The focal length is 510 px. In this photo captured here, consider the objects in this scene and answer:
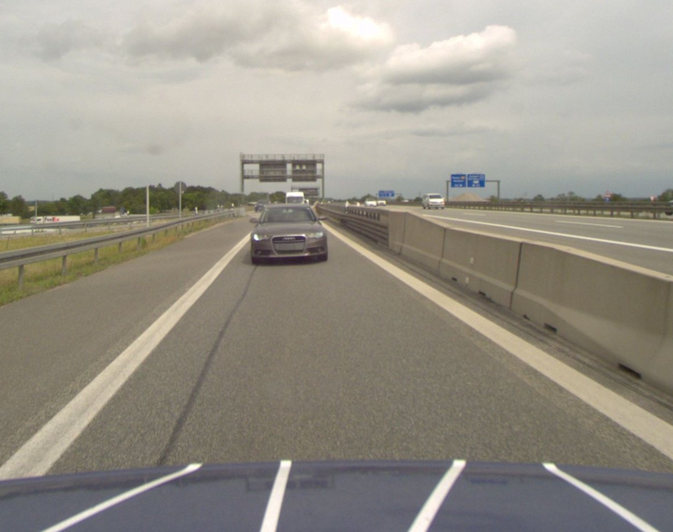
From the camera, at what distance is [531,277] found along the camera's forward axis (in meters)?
6.63

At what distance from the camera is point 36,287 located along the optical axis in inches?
409

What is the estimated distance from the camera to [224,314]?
25.2ft

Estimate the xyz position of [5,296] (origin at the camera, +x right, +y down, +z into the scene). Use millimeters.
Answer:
(-6327, 596, 9299)

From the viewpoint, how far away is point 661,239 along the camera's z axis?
1773 centimetres

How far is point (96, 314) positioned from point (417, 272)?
6551mm

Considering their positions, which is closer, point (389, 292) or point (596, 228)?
point (389, 292)

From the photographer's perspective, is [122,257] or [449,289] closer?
[449,289]

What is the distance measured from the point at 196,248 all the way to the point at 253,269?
23.3 feet

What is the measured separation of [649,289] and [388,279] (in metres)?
4.36

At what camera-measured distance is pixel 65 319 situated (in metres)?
7.45

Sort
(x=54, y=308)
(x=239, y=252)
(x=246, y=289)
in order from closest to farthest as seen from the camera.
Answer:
1. (x=54, y=308)
2. (x=246, y=289)
3. (x=239, y=252)

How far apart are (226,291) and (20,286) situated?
4.62 meters

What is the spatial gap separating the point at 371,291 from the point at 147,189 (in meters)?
18.8

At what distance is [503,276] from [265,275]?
5.50m

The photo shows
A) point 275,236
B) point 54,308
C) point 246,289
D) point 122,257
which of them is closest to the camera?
point 54,308

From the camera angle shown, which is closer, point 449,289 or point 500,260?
point 500,260

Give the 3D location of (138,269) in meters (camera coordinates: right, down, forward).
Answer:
(-5.39, 0.08, 13.39)

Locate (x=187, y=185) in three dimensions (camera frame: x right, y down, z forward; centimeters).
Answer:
(-892, -474, 2913)

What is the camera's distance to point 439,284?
997 centimetres

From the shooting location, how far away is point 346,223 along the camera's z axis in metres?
30.0

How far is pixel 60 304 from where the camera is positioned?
8.71 metres

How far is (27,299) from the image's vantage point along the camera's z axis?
9.15 m
